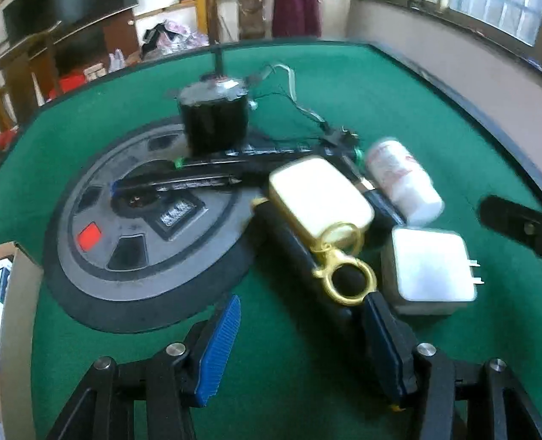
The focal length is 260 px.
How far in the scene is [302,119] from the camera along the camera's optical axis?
247 millimetres

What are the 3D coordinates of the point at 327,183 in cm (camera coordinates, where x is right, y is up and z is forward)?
(3.6, 2.4, 16.2)

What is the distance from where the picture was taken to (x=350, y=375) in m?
0.11

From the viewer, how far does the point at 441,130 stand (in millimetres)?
243

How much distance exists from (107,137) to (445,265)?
34.6cm

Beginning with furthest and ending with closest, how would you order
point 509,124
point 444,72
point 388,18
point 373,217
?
point 388,18 > point 444,72 > point 509,124 > point 373,217

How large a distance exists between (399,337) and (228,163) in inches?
6.12

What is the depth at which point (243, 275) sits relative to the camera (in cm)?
14.7

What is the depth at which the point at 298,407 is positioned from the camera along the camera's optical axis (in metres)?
0.10

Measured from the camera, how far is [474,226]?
0.16 metres

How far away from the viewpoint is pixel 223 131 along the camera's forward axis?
0.19 meters

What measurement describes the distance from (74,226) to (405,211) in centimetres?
25.2

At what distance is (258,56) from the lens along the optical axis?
0.39 m

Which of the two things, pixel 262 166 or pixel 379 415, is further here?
pixel 262 166

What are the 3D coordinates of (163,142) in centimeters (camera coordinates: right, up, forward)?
(-10.6, 7.6, 23.3)

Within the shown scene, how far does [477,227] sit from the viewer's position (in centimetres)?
15.9

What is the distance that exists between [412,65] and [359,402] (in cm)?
53.7

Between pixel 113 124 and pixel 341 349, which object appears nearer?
pixel 341 349

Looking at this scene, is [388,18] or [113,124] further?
[388,18]

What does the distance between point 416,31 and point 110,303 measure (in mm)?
1554

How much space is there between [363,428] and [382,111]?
29.8 centimetres

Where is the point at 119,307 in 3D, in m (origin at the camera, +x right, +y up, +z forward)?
(-0.095, -0.052, 0.135)

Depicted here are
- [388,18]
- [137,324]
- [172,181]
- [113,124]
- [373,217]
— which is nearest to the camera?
[137,324]
